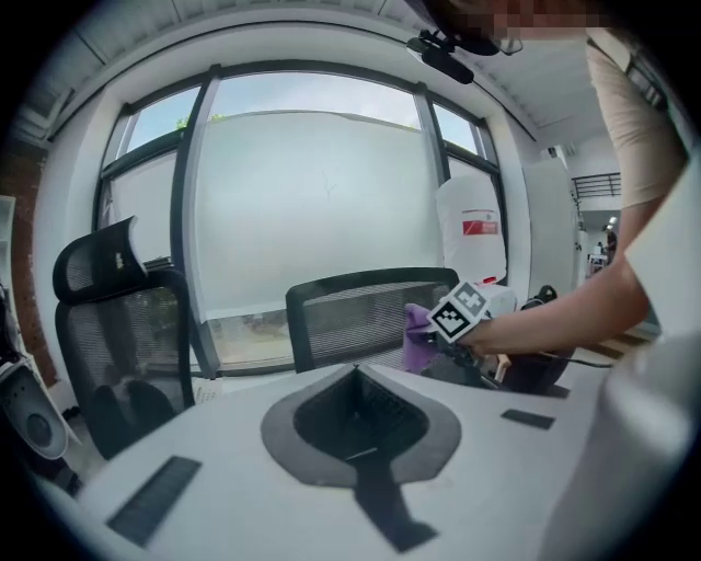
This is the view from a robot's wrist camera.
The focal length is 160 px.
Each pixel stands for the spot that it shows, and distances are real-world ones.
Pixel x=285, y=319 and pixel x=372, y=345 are 69.8 cm apart.
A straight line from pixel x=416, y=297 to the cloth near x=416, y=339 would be 11.5 cm long.
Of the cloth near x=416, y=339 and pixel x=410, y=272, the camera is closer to the cloth near x=416, y=339.
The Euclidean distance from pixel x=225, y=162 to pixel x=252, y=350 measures 117.1 cm.
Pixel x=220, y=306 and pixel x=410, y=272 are 103.6 cm apart.
